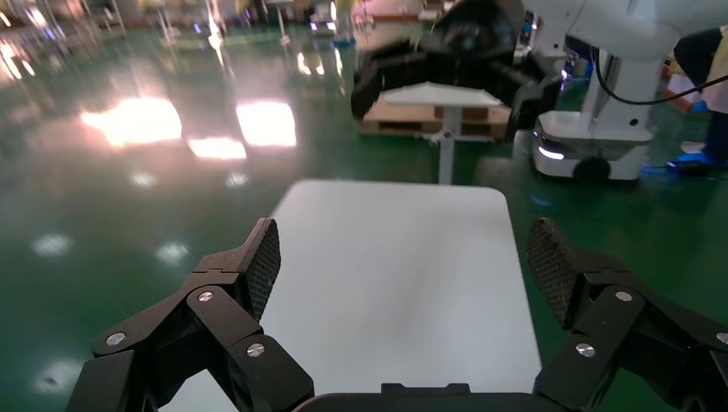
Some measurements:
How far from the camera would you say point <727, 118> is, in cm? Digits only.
187.5
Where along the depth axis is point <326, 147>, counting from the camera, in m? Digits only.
2.674
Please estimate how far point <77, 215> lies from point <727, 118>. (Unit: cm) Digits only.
331.8
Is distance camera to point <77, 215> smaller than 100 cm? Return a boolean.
False
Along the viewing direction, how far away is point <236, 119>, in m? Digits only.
3.082
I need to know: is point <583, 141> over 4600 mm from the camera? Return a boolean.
False
